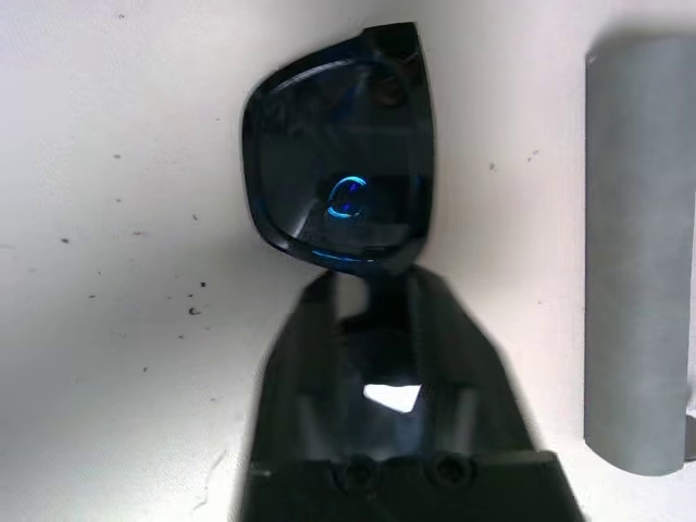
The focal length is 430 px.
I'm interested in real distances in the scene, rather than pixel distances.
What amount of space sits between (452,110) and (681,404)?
141mm

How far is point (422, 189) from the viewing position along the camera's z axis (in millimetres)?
121

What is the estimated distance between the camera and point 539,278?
0.563 ft

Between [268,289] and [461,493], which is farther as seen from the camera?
[268,289]

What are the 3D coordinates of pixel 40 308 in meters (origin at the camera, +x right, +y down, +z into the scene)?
(-0.089, 0.014, 0.126)

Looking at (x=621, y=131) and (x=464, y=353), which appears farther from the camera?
(x=621, y=131)

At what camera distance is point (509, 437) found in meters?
0.073

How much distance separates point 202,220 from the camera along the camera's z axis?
0.443 ft

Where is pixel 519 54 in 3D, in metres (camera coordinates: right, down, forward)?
(0.066, -0.077, 0.158)

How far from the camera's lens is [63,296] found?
0.127 metres

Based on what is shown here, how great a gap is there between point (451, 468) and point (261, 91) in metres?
0.111

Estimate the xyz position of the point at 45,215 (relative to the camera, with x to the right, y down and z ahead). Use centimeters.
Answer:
(-8.6, -1.3, 12.3)

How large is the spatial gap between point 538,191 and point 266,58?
4.42 inches

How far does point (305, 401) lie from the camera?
84 millimetres

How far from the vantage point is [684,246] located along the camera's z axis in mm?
156

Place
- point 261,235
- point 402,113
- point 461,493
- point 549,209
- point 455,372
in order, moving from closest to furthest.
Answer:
point 461,493
point 455,372
point 402,113
point 261,235
point 549,209

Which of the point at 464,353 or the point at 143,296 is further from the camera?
the point at 143,296

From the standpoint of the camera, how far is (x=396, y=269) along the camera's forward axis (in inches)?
4.85

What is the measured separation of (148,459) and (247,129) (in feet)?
0.364

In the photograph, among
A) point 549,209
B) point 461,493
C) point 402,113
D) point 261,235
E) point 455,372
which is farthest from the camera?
point 549,209

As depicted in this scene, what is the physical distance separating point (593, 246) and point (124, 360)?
17.5cm

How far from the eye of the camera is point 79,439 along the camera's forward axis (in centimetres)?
13.2

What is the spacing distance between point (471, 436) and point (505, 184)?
113mm
